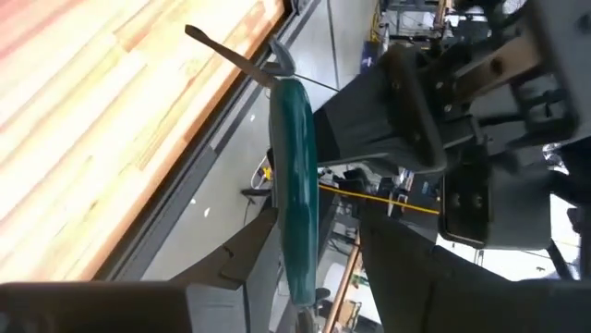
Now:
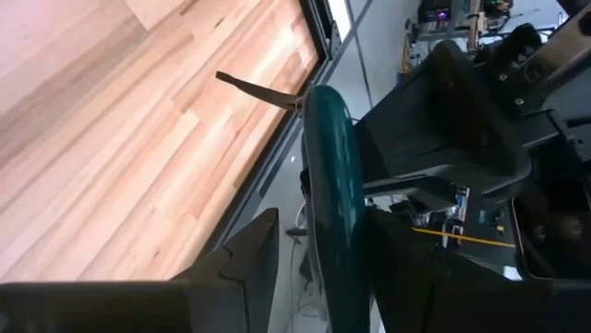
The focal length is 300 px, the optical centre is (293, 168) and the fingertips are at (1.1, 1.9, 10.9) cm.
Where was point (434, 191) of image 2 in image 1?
[381, 166]
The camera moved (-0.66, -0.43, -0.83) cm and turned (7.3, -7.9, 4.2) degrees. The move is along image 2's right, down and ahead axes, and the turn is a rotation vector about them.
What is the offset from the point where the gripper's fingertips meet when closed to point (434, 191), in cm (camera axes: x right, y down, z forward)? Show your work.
In image 1: (381, 166)
Lens distortion: small
Without the rotation = (381, 166) rotated by (-7.3, 7.9, -4.2) degrees = (430, 197)
Disparity in y = 197 - 191 = 6 px, too small to triangulate
Depth by eye ≈ 14.7 cm
Right of the camera = (x - centre x) · depth / focal length = (434 - 293) · 14.7 / 300 = 6.9 cm
Down from the camera = (y - centre y) · depth / focal length = (191 - 168) · 14.7 / 300 = 1.1 cm
Offset = (right, down, depth) - fingertips = (6.9, 1.1, 14.7) - (1.1, 1.9, 10.9) = (5.8, -0.8, 3.8) cm
Between the fingers? no
